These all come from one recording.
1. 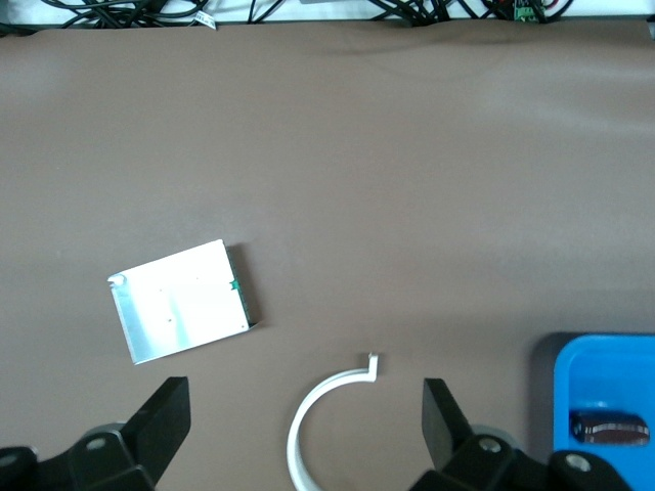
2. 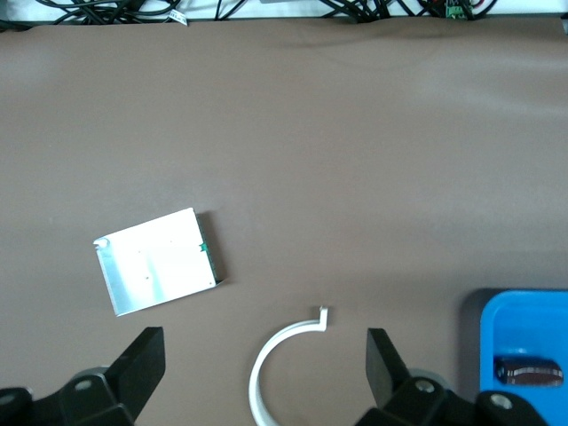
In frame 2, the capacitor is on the right.
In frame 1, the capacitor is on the right.
